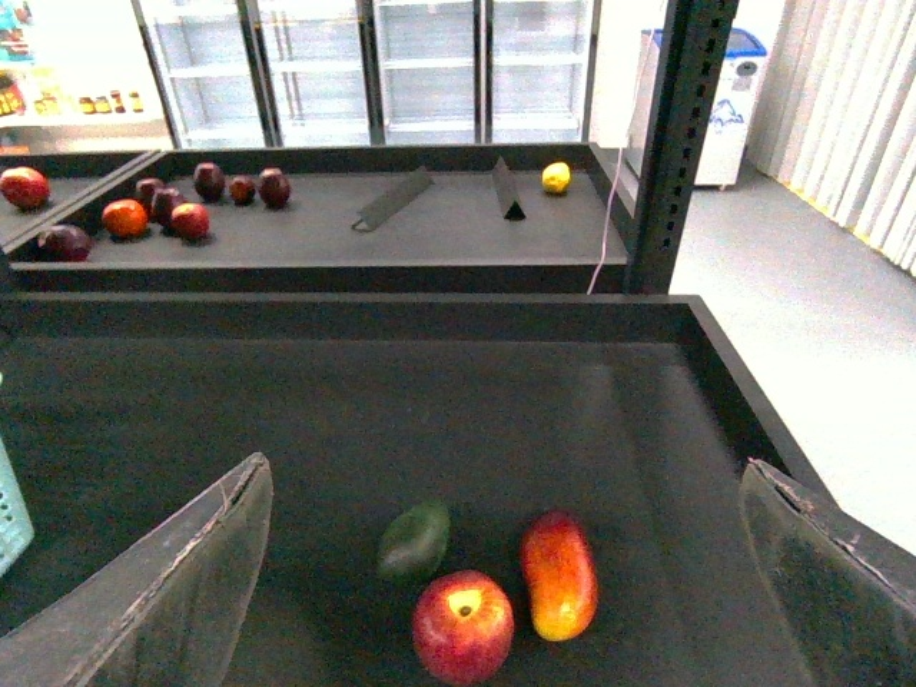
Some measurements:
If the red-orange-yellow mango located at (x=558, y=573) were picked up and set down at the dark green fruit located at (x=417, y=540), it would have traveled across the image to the left.
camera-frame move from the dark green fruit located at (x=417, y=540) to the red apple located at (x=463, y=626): 0.041 meters right, 0.040 meters down and 0.079 meters back
